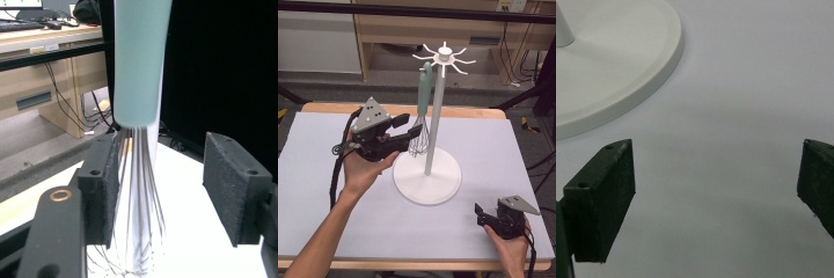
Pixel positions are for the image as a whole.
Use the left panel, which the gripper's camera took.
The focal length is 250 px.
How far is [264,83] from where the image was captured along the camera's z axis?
65.1 centimetres

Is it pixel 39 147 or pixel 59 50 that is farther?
pixel 39 147

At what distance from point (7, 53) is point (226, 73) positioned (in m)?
1.118

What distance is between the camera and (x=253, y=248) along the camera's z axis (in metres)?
0.395

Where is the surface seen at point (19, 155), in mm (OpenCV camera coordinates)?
(-822, 115, 1708)

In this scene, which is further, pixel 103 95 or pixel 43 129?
pixel 103 95

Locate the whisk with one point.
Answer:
(139, 57)

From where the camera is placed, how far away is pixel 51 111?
6.673 ft

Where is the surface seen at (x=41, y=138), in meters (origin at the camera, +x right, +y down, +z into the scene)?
(-0.744, -0.004, 1.899)

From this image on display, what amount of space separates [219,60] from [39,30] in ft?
4.039

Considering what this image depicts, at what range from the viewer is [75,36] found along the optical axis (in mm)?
1512

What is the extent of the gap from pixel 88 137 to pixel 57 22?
82.5 cm

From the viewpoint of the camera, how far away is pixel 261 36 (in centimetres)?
61.9

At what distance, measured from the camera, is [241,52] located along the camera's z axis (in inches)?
26.19

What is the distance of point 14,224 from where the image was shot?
43.6 centimetres

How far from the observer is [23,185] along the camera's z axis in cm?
145.8

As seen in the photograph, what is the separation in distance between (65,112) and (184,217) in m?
1.426
